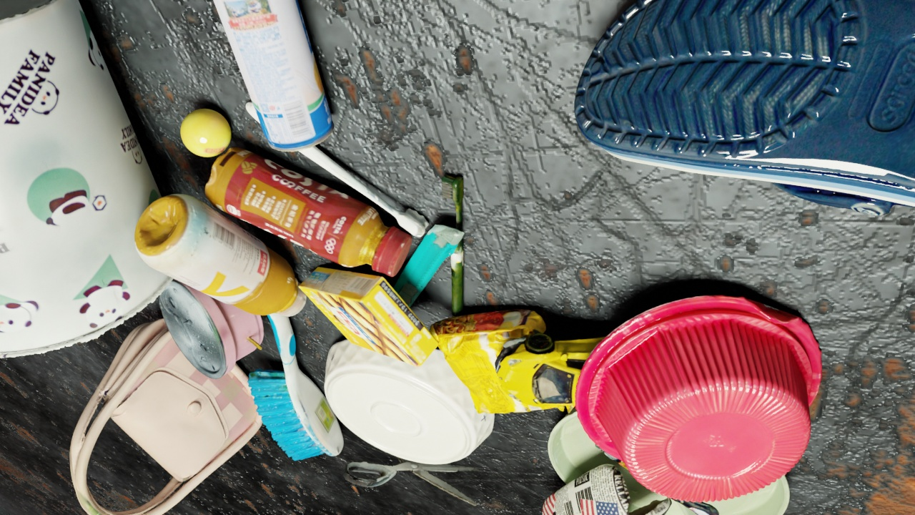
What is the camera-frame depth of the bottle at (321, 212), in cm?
56.5
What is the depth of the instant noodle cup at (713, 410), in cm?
50.5
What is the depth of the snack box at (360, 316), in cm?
61.7
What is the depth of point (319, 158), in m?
0.54
